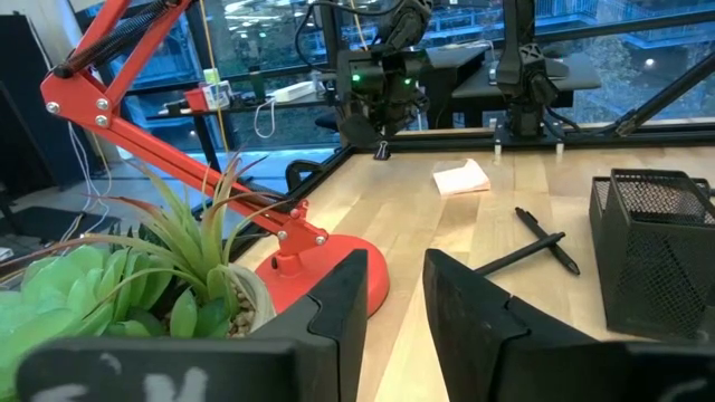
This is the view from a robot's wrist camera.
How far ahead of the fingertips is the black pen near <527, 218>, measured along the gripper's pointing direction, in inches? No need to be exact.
about 13 in
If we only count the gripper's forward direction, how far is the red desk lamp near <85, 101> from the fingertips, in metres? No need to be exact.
about 0.20 m
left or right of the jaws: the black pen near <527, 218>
right
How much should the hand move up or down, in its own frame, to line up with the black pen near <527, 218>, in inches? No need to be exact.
down: 5 in
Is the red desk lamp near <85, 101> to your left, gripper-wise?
yes
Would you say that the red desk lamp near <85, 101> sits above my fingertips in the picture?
yes
